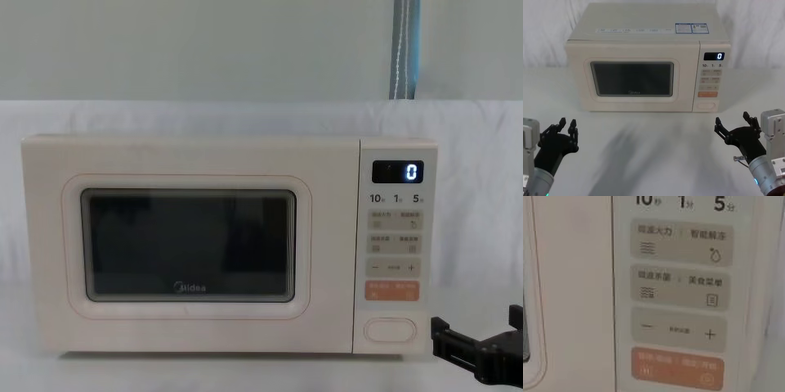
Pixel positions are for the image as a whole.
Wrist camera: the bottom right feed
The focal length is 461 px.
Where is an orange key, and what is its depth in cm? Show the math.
Pixel: (678, 370)
Endpoints: (631, 362), (723, 375)
Size in the image = √((723 − 631)² + (375 − 362)²) = 93 px
Physical size ≈ 5.9 cm
Depth = focal length × physical size / size in the image = 461 × 5.9 / 93 = 29.2 cm
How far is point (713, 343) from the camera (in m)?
0.27
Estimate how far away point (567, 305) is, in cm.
28.5
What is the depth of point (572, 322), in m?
0.29
